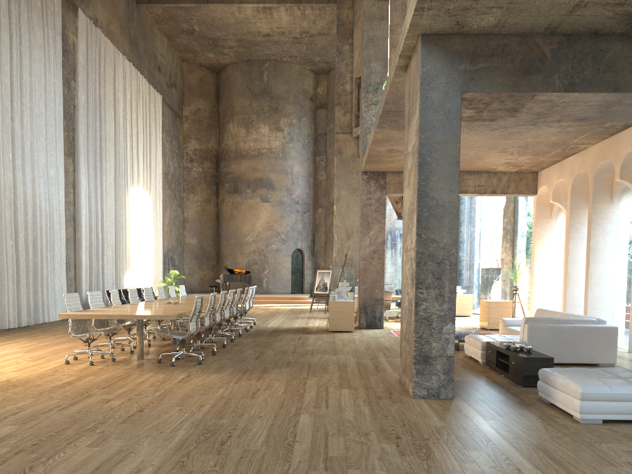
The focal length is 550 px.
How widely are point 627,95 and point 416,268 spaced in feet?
9.43

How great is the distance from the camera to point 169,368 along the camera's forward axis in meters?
7.51

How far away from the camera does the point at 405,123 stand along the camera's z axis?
277 inches

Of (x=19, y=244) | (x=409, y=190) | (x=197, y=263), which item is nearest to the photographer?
(x=409, y=190)

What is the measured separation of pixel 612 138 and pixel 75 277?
13.6m

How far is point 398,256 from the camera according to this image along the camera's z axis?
27198mm

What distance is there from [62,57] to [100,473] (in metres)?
14.7

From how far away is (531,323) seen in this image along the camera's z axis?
8.25 metres

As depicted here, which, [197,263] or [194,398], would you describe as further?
[197,263]

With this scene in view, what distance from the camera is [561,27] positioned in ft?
19.4

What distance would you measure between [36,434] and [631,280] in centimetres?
3244

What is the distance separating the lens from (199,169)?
28.2m

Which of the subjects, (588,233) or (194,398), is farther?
(588,233)

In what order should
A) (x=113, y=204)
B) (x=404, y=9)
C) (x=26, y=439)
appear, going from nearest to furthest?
(x=26, y=439) → (x=404, y=9) → (x=113, y=204)

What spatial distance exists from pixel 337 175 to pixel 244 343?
11.4m

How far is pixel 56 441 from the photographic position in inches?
165

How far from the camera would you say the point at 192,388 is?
20.4 feet

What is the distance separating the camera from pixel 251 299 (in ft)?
46.4

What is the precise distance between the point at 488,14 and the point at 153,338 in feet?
27.6

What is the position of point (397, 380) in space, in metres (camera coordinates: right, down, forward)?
(1.04, 1.82, 6.86)

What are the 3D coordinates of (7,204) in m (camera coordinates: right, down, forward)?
(-6.77, -0.69, 12.31)

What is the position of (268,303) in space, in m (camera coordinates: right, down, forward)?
(-2.15, 2.98, 24.49)

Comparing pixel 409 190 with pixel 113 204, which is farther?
pixel 113 204
